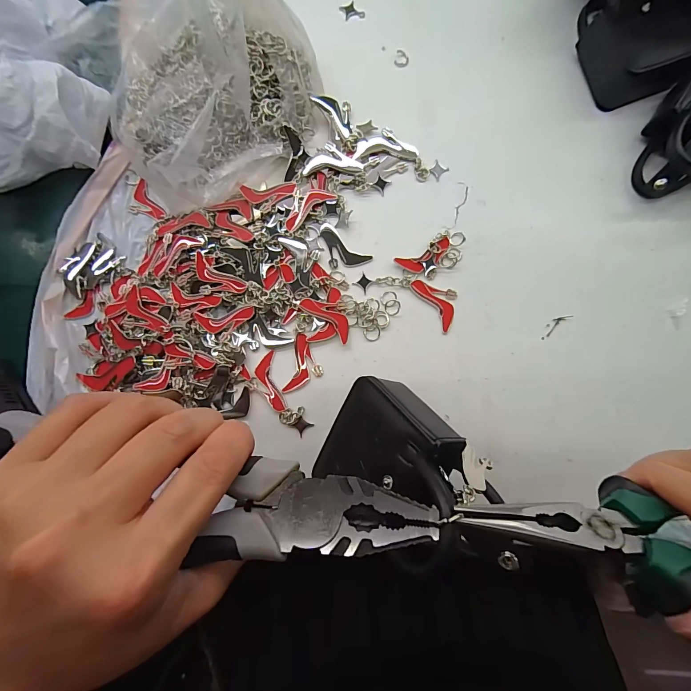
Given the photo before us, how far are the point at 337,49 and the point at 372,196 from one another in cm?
13.7

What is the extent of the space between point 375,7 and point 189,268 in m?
0.285

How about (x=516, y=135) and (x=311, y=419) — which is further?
(x=516, y=135)

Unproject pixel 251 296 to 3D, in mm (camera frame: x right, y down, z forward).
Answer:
(-73, -38, 272)

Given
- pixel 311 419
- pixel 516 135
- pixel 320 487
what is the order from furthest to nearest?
1. pixel 516 135
2. pixel 311 419
3. pixel 320 487

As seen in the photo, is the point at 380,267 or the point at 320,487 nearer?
the point at 320,487

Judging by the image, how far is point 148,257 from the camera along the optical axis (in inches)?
11.18

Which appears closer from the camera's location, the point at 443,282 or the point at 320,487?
the point at 320,487

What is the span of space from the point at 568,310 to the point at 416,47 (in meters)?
0.260

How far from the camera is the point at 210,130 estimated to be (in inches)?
11.01

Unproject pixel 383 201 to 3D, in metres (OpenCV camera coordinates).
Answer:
(0.032, -0.119, 0.287)

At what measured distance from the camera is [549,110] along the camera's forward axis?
0.291 metres

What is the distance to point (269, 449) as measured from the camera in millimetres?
261

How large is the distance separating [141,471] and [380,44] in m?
0.372

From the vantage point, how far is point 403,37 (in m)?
0.305

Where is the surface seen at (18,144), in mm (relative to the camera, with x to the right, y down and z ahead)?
(-254, -157, 271)

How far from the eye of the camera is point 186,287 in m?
0.279

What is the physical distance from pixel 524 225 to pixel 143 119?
30.9 cm

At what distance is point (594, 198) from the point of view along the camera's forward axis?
28.2 cm

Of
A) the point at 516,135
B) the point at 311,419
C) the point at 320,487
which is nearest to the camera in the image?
the point at 320,487

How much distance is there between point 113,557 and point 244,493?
4.7 centimetres

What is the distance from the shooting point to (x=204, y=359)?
26.7cm

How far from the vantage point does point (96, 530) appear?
10.6 centimetres
